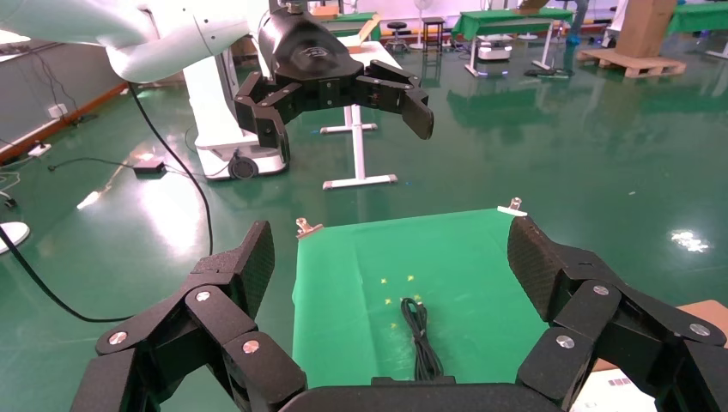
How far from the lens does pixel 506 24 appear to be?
8.283 ft

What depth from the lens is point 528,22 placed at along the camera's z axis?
254.2cm
